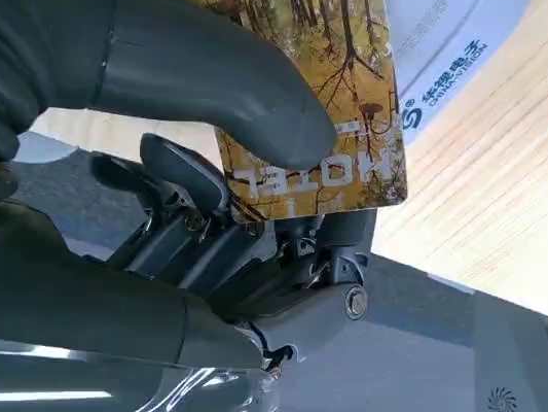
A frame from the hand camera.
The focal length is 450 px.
Pixel column 292, row 233 appears at a camera distance of 5.3 inches.
Pixel column 474, row 140 appears at a camera distance of 6.3 inches.
Pixel column 496, row 156 appears at a camera distance of 6.6 inches.
Pixel column 483, row 409 appears at a camera distance of 54.7 inches.
Pixel column 452, row 267 appears at a camera distance of 9.1 inches.
